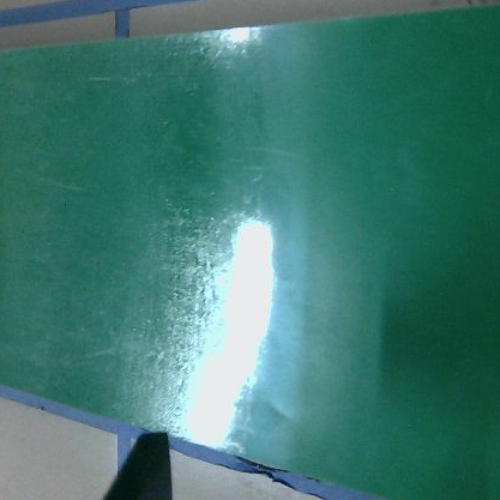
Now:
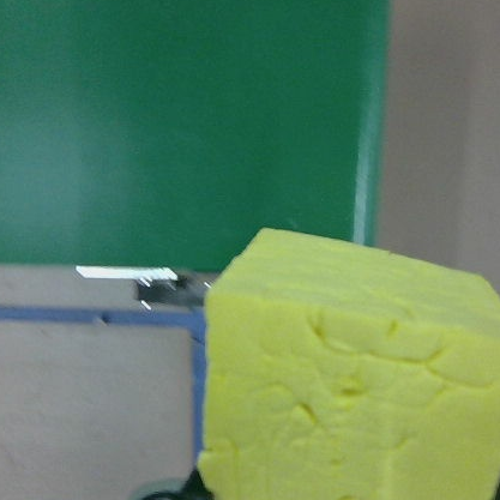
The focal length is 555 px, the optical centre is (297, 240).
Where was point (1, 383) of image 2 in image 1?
out of view
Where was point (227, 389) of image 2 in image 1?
moved
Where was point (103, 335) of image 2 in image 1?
out of view
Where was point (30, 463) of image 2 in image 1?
out of view
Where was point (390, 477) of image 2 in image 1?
out of view
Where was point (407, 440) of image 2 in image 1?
out of view
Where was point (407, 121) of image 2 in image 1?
out of view
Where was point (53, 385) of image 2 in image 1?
out of view
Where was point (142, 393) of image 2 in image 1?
out of view
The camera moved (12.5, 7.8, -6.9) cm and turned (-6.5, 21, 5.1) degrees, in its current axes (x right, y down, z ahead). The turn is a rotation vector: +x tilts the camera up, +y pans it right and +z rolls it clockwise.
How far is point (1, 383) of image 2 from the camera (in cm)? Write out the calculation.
In image 1: out of view, so can't triangulate
Depth by eye ≈ 35.2 cm
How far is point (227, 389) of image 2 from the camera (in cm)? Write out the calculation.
In image 1: it moved, so can't triangulate
Depth by eye ≈ 10.4 cm
